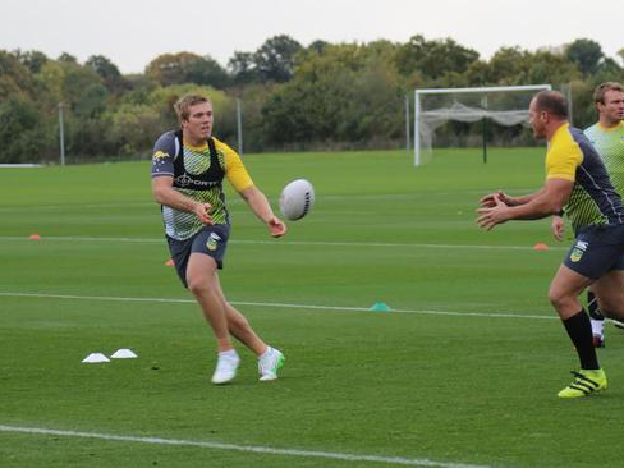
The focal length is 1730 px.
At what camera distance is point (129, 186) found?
60381 mm

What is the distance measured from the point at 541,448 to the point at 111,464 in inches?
88.0

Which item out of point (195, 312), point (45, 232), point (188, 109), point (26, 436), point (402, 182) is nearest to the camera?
point (26, 436)

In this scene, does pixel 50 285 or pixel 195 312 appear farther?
pixel 50 285

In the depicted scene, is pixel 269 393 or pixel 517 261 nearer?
pixel 269 393

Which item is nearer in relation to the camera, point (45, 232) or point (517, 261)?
point (517, 261)

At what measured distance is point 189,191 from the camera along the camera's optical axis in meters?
12.2

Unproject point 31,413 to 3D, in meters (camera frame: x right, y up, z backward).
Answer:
(-1.72, -1.10, -10.61)

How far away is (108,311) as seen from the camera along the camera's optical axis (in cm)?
1736

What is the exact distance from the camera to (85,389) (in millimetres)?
11671

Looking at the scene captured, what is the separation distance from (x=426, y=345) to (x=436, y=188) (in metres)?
37.0

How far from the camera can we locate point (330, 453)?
9.01 m

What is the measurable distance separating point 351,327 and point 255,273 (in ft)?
23.0

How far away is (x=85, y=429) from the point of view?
996 centimetres

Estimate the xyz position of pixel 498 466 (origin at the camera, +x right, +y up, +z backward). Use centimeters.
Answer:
(92, -115, -854)

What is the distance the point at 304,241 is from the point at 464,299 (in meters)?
11.0

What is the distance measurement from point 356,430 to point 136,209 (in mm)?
32683

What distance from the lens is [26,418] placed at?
10409 mm

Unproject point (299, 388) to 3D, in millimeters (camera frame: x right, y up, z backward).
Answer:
(-81, -1029, -11536)

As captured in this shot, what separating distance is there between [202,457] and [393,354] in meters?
4.47

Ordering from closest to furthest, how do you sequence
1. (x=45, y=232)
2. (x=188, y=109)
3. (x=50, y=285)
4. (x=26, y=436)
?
1. (x=26, y=436)
2. (x=188, y=109)
3. (x=50, y=285)
4. (x=45, y=232)

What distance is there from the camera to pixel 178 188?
1220 centimetres

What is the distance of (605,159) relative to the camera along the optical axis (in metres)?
13.6
